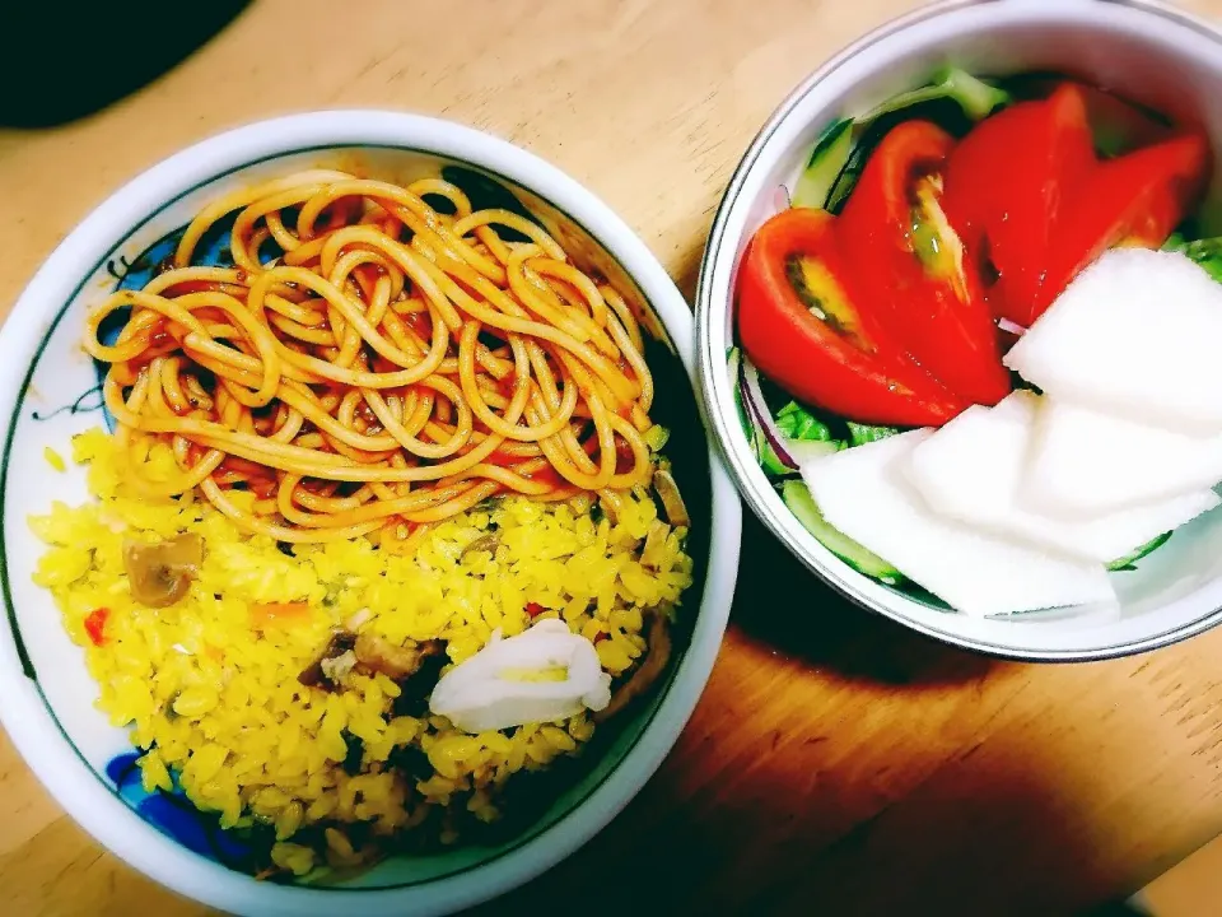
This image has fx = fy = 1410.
Prompt: What's the distance from my viewpoint to the tomato wedge at [922, 264]?
Response: Its depth is about 11.8 inches.

Prompt: What does the sliced mushroom in rice at [644, 668] measure lengthwise?
Response: Around 1.3 inches, longest side.

Prompt: Give the 3D distance separating the tomato wedge at [922, 264] and the sliced mushroom in rice at [644, 668].
Response: About 4.8 inches.

